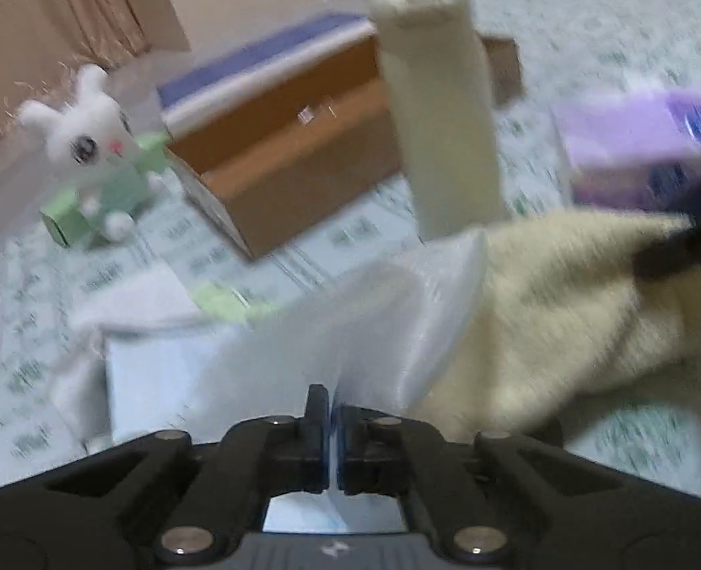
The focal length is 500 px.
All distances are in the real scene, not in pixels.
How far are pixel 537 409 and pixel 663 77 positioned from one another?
44.9cm

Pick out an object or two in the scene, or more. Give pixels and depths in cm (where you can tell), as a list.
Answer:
- clear plastic bag (348, 320)
- towel (570, 313): 19.4 cm

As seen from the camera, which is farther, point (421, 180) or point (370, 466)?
point (421, 180)

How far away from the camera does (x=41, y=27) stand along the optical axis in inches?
59.87

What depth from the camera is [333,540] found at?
6.1 cm

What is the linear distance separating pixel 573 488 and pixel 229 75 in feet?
2.300

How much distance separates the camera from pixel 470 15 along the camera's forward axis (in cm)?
24.9

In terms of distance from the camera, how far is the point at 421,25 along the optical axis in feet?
0.792

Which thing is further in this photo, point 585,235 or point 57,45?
point 57,45

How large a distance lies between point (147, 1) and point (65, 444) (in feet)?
5.149

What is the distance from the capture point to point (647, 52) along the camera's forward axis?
1.576 ft

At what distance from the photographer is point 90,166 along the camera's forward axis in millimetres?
452

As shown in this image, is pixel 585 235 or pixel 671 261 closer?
pixel 671 261

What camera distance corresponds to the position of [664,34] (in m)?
0.511

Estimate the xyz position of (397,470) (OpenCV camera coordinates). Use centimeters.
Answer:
(0.9, 3.6, 9.2)

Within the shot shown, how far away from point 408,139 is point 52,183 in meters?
0.709

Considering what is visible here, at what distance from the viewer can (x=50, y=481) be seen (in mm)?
68

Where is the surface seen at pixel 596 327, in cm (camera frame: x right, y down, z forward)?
(10.2, 1.8, 18.9)
